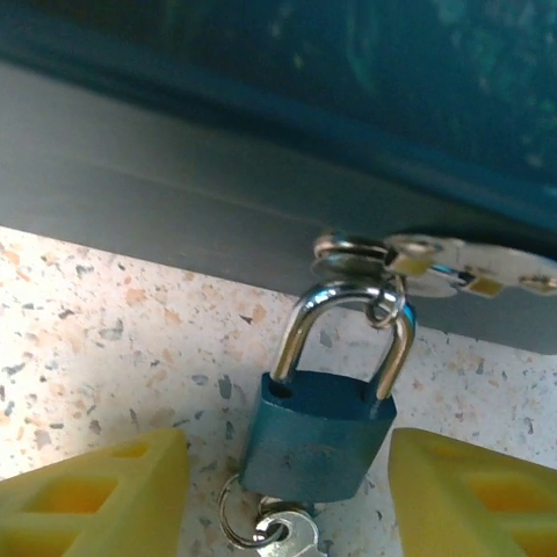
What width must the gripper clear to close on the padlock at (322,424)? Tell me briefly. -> Around 2.5cm across.
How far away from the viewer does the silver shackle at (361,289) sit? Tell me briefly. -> Depth: 6.7cm.
